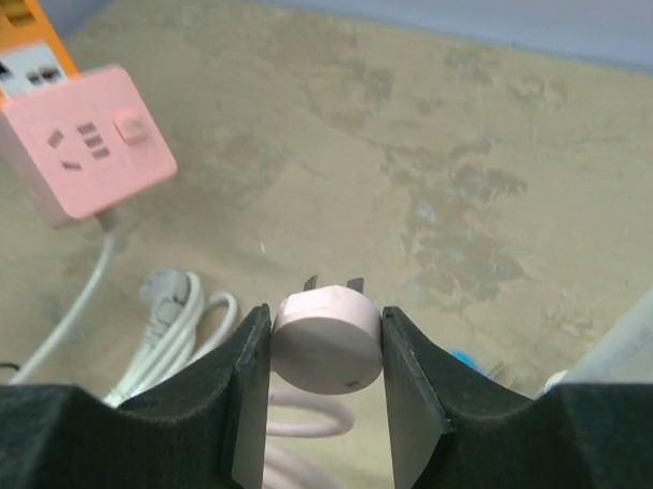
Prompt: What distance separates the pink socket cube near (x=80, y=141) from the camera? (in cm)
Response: about 21.2 centimeters

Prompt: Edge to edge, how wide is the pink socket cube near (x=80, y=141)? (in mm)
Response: about 64 millimeters

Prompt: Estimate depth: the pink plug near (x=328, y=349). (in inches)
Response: about 5.6 inches

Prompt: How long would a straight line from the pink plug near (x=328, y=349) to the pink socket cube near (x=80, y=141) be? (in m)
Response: about 0.155 meters

